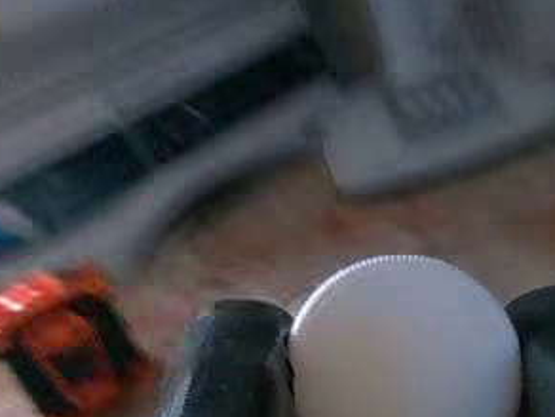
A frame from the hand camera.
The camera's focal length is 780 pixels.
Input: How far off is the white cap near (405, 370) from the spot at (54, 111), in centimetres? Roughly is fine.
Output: The distance is about 88 cm.
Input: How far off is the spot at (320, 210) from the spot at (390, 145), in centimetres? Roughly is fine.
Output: The distance is about 9 cm.
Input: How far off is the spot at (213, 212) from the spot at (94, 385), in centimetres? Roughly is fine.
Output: The distance is about 30 cm.
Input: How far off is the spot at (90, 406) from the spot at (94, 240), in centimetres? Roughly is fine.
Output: The distance is about 42 cm.
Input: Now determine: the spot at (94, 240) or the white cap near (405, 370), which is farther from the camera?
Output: The spot at (94, 240), by depth.
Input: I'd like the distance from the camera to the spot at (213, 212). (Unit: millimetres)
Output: The depth is 796 mm.
